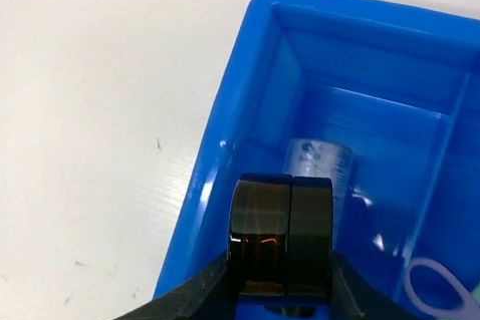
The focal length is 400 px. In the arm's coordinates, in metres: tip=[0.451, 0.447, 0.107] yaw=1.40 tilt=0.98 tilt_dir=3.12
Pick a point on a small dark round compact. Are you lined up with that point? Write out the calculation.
Small dark round compact: at (280, 222)
Where the gripper would land, going straight down: (281, 259)
Error right in the picture: about 0.007 m
Error up in the picture: about 0.011 m
Picture right, in the arm's axes = (cos(yaw), sin(yaw)) = (cos(1.40), sin(1.40)) = (0.170, 0.985)
Picture up, in the arm's axes = (-sin(yaw), cos(yaw)) = (-0.985, 0.170)
Move = error right * picture right + error up * picture up = 0.007 * (0.170, 0.985) + 0.011 * (-0.985, 0.170) = (-0.010, 0.009) m
New position = tip + move = (0.451, 0.447) + (-0.010, 0.009) = (0.441, 0.456) m
Length of the move = sqrt((-0.010)^2 + 0.009^2) = 0.013 m
Lined up (within 0.02 m)? 0.013 < 0.02, so yes
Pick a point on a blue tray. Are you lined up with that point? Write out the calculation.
Blue tray: at (208, 172)
Where the gripper would land, going straight down: (281, 259)
Error right in the picture: about -0.031 m
Error up in the picture: about 0.034 m
Picture right, in the arm's axes = (cos(yaw), sin(yaw)) = (cos(1.40), sin(1.40)) = (0.170, 0.985)
Picture up, in the arm's axes = (-sin(yaw), cos(yaw)) = (-0.985, 0.170)
Move = error right * picture right + error up * picture up = -0.031 * (0.170, 0.985) + 0.034 * (-0.985, 0.170) = (-0.039, -0.025) m
New position = tip + move = (0.451, 0.447) + (-0.039, -0.025) = (0.412, 0.422) m
Length of the move = sqrt((-0.039)^2 + (-0.025)^2) = 0.046 m
Lined up (within 0.02 m)? 0.046 >= 0.02, so no
